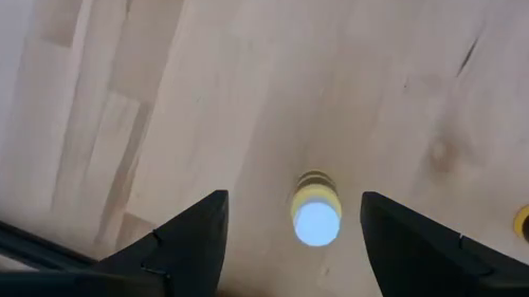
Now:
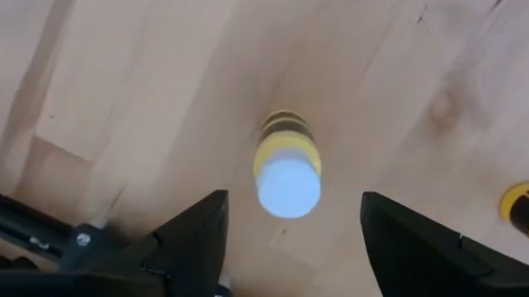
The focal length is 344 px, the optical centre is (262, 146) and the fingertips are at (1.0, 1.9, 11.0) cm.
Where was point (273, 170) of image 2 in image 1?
[304, 211]
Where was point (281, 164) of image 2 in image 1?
[310, 206]
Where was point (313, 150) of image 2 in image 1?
[334, 197]
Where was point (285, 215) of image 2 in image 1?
[315, 244]
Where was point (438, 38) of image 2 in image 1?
[422, 101]
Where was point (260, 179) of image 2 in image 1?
[295, 219]
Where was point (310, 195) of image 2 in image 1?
[332, 227]
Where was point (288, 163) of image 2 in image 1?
[315, 205]
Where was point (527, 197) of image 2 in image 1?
out of view
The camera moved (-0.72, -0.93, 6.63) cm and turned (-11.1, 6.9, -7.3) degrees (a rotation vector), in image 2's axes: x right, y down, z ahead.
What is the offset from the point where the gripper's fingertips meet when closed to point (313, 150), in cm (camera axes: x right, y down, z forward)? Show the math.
Same point in image 1: (334, 197)
Lens distortion: small
Corrected for the turn = (334, 197) rotated by (11.1, -6.9, 7.3) degrees = (288, 136)
Parallax in x = 288 − 313 = -25 px
Pixels from centre = 288 − 262 = 26 px
Depth = (focal length × move right − pixels from centre × move ahead) ÷ parallax = (344 × (-0.72) − 26 × 6.63) ÷ (-25) = (-247.68 − 172.38) ÷ (-25) = -420.06 ÷ (-25) = 16.8 cm
Right of the camera = (x − centre x) × depth ÷ focal length = (313 − 262) × 16.8 ÷ 344 = 2.5 cm
Down from the camera = (y − centre y) × depth ÷ focal length = (150 − 146) × 16.8 ÷ 344 = 0.2 cm
Offset = (right, down, depth) − fingertips = (2.5, 0.2, 16.8) − (1.0, 1.9, 11.0) = (1.5, -1.7, 5.8) cm
Between the fingers? no
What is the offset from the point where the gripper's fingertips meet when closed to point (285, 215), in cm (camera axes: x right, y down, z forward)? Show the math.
Same point in image 1: (315, 244)
Lens distortion: small
Corrected for the turn = (315, 244) rotated by (11.1, -6.9, 7.3) degrees = (264, 177)
Parallax in y = 177 − 215 = -38 px
Pixels from centre = 177 − 146 = 31 px
Depth = (focal length × move down − pixels from centre × move ahead) ÷ parallax = (344 × (-0.93) − 31 × 6.63) ÷ (-38) = (-319.92 − 205.53) ÷ (-38) = -525.45 ÷ (-38) = 13.8 cm
Right of the camera = (x − centre x) × depth ÷ focal length = (285 − 262) × 13.8 ÷ 344 = 0.9 cm
Down from the camera = (y − centre y) × depth ÷ focal length = (215 − 146) × 13.8 ÷ 344 = 2.8 cm
Offset = (right, down, depth) − fingertips = (0.9, 2.8, 13.8) − (1.0, 1.9, 11.0) = (-0.1, 0.9, 2.8) cm
Between the fingers? no
